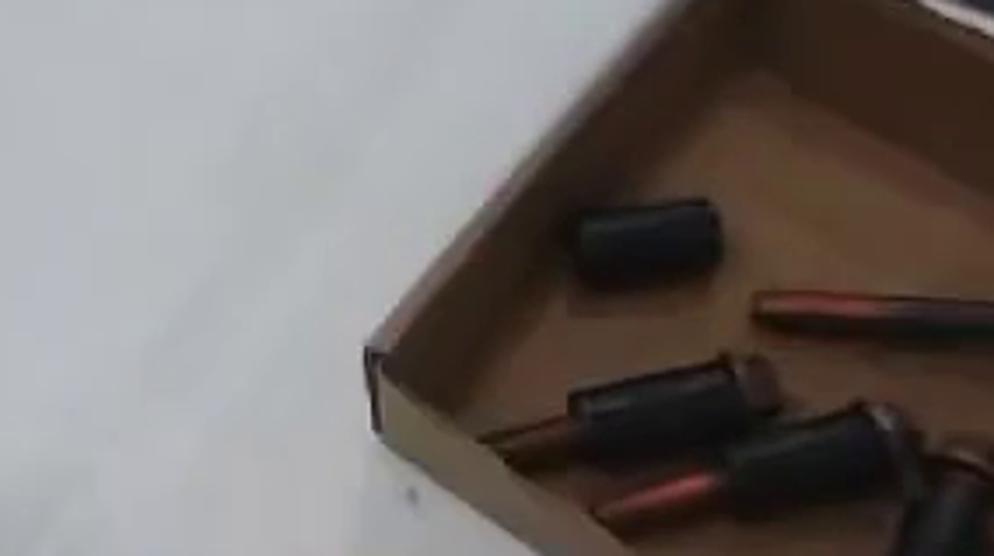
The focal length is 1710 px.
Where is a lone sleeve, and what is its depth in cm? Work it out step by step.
Position in the image: (649, 236)
Endpoints: (573, 254), (722, 235)
Apparent span = √((722 − 573)² + (254 − 235)²) = 150 px
Actual span ≈ 3.5 cm
Depth = focal length × actual span / apparent span = 1710 × 3.5 / 150 = 39.9 cm
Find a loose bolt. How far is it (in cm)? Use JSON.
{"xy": [936, 323], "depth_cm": 39.4}
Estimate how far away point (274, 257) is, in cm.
42.4
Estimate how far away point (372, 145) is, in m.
0.440
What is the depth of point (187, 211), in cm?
43.2
